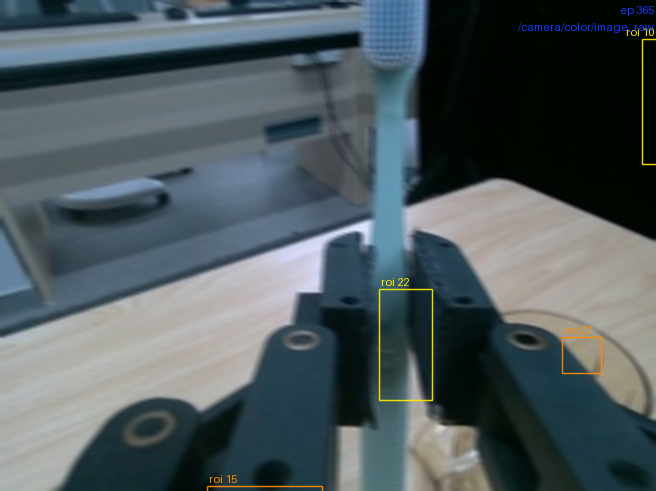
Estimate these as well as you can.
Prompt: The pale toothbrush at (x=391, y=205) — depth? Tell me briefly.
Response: About 9.4cm.

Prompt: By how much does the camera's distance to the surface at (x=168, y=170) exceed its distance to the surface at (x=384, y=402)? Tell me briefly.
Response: 134.1cm more distance.

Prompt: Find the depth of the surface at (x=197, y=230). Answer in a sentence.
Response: The depth is 175.1cm.

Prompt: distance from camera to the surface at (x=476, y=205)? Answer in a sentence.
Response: It's roughly 55.3cm from the lens.

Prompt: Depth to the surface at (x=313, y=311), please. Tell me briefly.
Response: Estimated at 8.4cm.

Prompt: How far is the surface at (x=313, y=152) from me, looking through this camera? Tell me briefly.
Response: 211.3cm or so.

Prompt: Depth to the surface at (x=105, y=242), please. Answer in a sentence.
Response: The camera is 169.7cm from the surface at (x=105, y=242).

